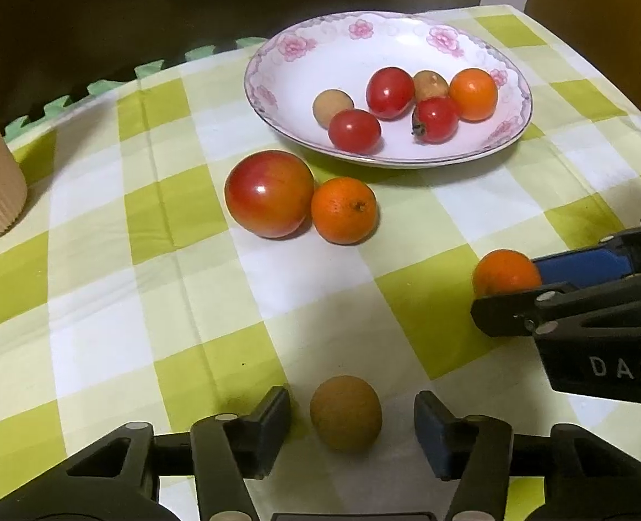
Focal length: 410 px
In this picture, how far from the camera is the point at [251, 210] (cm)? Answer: 18.9 cm
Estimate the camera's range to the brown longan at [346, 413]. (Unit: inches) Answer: 5.7 in
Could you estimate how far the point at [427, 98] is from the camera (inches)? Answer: 9.6 in
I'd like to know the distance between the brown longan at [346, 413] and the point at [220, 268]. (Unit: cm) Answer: 9.9 cm
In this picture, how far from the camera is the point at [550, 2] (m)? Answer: 0.689 m
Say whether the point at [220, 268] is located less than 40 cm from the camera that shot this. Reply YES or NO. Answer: YES
